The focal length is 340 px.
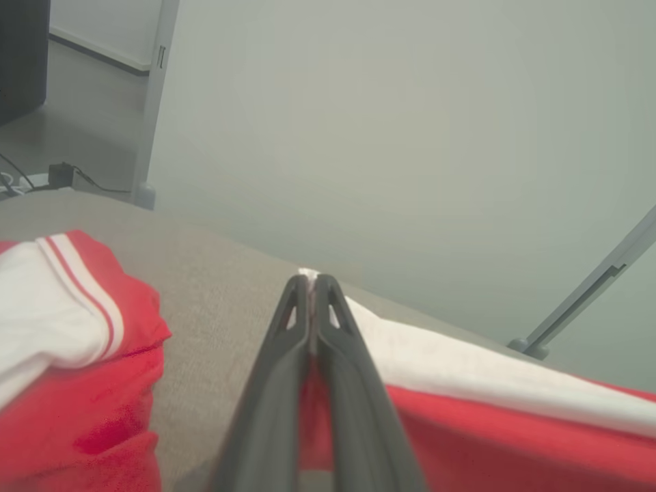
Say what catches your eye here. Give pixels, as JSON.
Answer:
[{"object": "garment", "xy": [529, 424]}]

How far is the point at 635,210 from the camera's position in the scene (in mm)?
663

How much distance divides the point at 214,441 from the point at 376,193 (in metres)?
0.552

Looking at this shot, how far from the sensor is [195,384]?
229 millimetres

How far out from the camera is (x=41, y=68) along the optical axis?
3.743 feet

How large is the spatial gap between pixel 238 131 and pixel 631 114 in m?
0.700

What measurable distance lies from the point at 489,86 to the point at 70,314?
654 millimetres

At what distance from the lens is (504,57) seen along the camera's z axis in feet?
1.819

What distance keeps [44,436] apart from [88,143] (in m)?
1.492

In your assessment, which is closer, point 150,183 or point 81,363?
point 81,363

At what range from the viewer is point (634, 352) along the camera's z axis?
32.81 inches

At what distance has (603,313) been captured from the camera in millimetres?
784

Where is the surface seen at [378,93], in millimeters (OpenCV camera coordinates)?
(88, -264, 591)

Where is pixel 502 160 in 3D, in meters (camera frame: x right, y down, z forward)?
(0.326, -0.158, 0.634)

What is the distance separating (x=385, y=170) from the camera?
653mm

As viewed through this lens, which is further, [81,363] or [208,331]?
[208,331]

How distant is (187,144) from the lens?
64.9 cm
